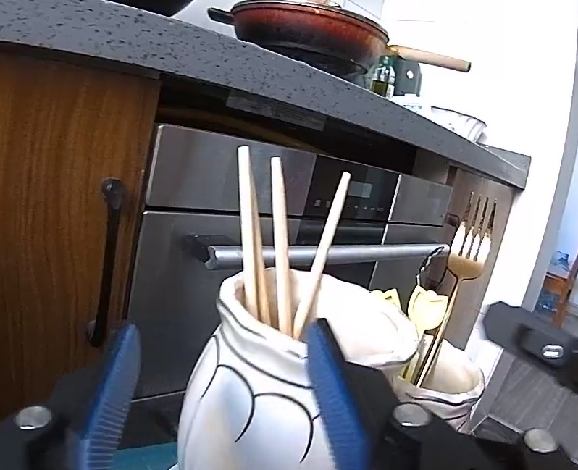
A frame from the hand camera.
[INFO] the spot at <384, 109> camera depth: 0.523 m
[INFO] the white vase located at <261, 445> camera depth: 0.151 m
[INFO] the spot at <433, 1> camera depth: 1.223 m
